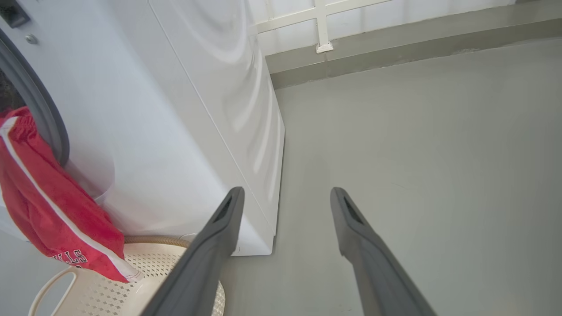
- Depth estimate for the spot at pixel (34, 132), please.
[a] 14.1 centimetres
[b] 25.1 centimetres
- [b]
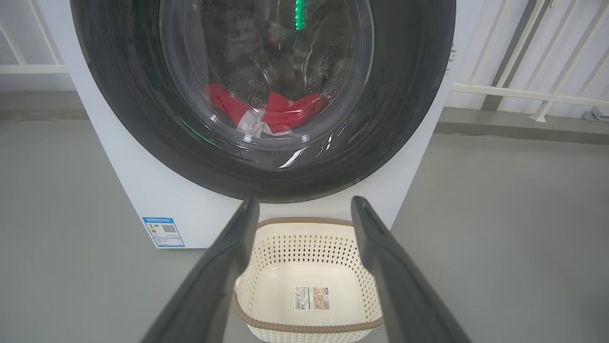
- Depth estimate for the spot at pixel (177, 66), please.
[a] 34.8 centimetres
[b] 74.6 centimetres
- [a]
